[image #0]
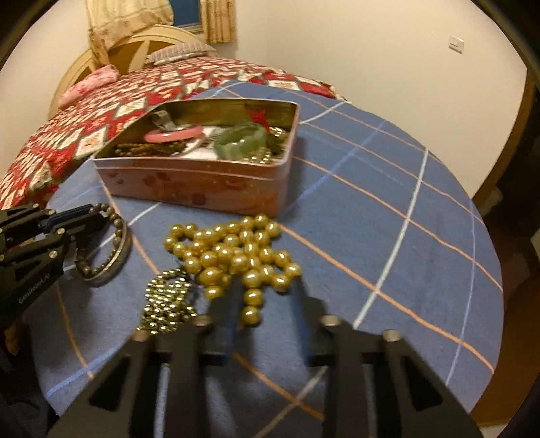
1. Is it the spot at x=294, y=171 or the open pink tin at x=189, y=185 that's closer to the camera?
open pink tin at x=189, y=185
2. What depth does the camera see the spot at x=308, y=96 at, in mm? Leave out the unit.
339
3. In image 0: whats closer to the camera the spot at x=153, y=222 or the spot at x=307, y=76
spot at x=153, y=222
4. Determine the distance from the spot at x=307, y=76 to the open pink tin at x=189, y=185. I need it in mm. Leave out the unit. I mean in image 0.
2010
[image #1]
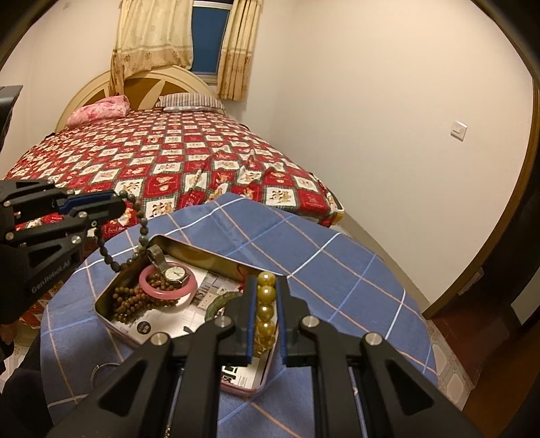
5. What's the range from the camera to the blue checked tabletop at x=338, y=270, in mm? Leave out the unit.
344
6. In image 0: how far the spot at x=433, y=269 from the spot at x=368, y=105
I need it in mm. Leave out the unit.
1503
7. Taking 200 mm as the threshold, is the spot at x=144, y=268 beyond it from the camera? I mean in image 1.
Yes
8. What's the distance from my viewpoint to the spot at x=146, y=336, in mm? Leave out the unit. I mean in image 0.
64
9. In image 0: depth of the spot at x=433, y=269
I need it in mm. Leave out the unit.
131
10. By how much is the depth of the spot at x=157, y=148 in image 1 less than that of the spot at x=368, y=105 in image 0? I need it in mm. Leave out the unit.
447
